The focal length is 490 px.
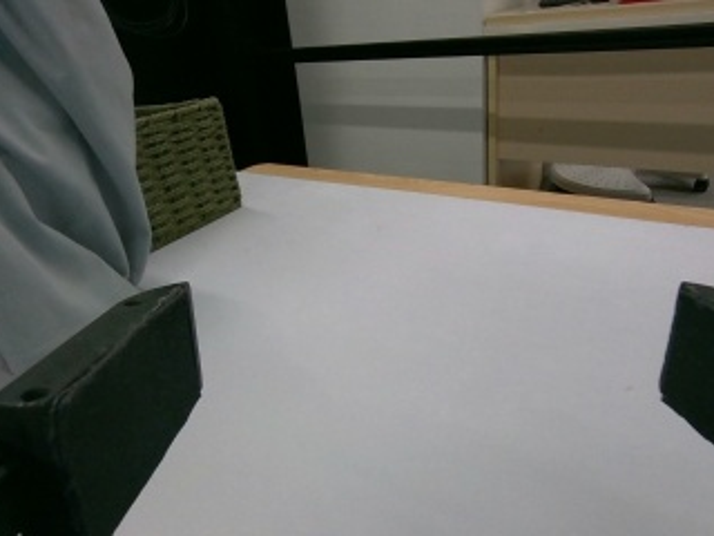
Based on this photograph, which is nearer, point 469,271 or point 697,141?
point 469,271

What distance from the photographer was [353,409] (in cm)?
25.6

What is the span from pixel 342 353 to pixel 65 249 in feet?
0.589

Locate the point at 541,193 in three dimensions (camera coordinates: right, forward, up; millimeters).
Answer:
(208, 534, 84)

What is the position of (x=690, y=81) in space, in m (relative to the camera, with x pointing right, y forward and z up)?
(0.836, 1.157, 0.467)

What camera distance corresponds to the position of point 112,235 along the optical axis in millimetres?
335

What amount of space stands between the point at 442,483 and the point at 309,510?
59mm

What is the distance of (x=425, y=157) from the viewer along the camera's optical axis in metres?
1.661

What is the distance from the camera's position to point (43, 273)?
28.9cm

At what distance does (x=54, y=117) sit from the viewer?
310 mm

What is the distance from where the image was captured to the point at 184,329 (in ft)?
0.286

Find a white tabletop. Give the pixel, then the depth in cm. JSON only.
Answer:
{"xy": [449, 336], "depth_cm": 29.9}

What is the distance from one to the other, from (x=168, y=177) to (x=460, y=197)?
12.02 inches

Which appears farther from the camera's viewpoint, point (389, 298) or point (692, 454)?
point (389, 298)

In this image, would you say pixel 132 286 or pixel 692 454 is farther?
pixel 132 286

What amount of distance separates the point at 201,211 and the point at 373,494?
15.01 inches

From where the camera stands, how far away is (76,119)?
1.022 ft

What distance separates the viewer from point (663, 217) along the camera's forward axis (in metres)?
0.437
